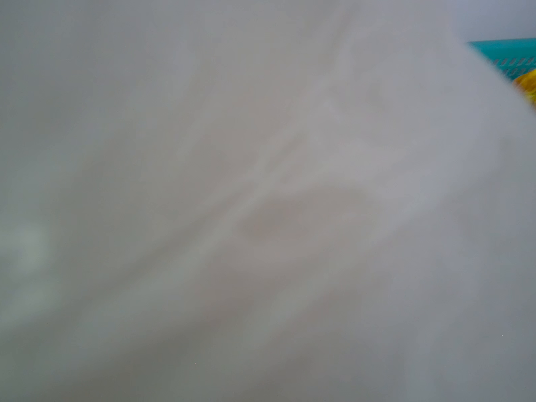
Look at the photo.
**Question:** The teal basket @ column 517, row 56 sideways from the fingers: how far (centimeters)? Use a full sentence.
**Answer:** Measured sideways from the fingers, the position of the teal basket @ column 517, row 56 is 31.2 cm right.

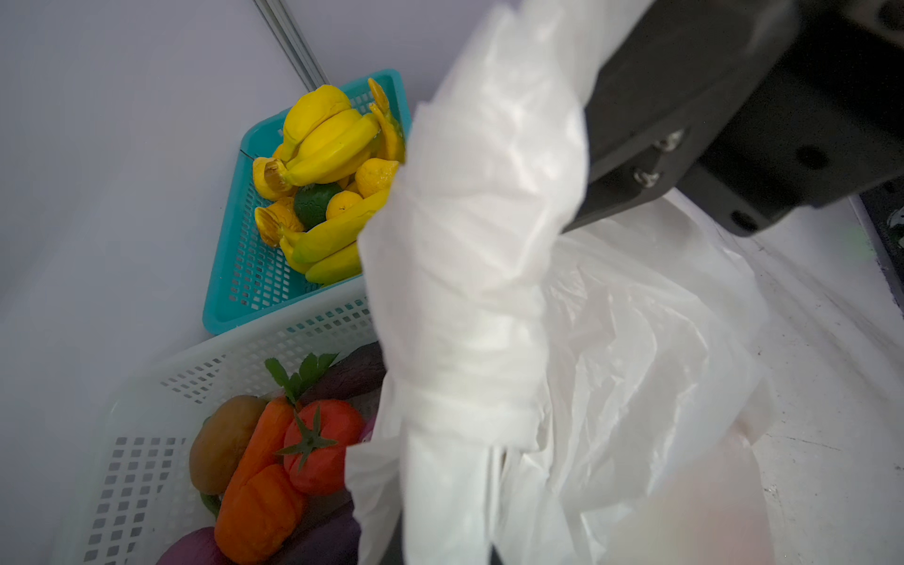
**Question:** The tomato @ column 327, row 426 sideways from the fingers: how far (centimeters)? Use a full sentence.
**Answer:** Measured sideways from the fingers, the position of the tomato @ column 327, row 426 is 10.0 cm left.

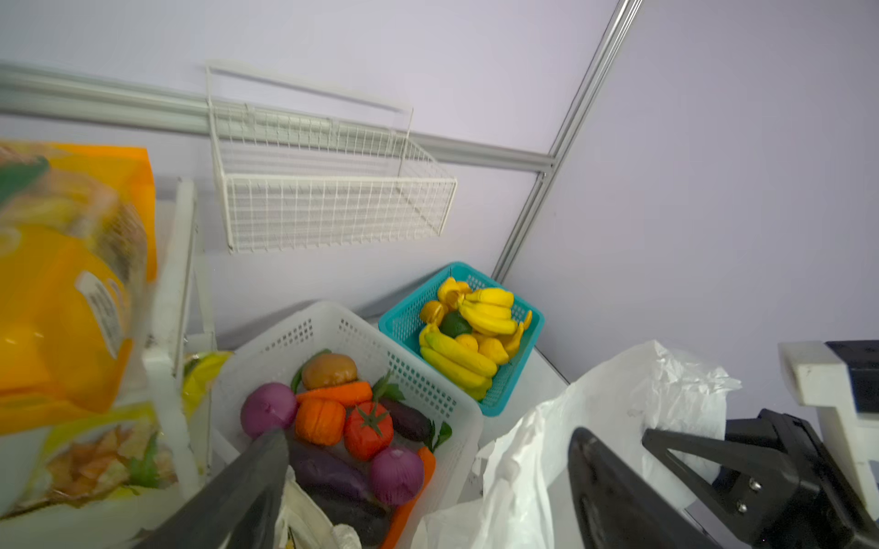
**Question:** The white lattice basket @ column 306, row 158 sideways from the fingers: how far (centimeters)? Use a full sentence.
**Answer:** Measured sideways from the fingers, the position of the white lattice basket @ column 306, row 158 is 17.2 cm left.

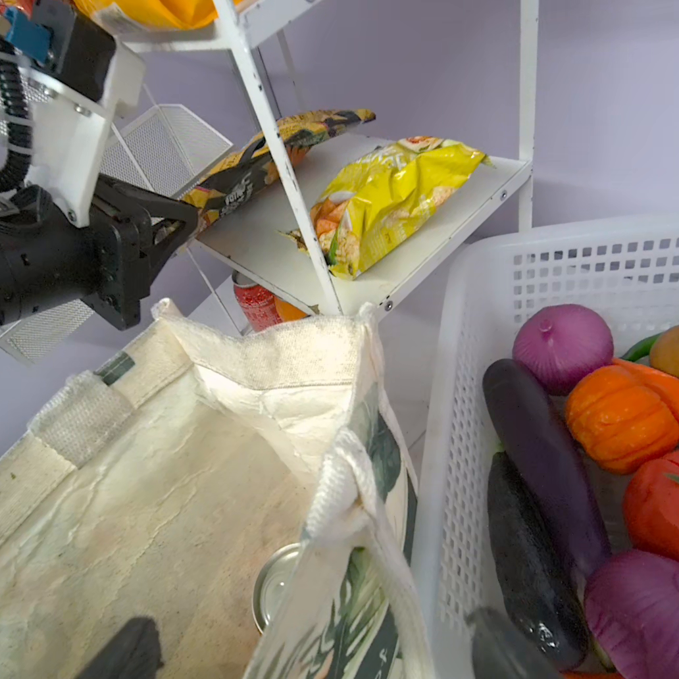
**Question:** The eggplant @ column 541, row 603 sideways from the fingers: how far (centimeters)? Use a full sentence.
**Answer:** Measured sideways from the fingers, the position of the eggplant @ column 541, row 603 is 14.5 cm right.

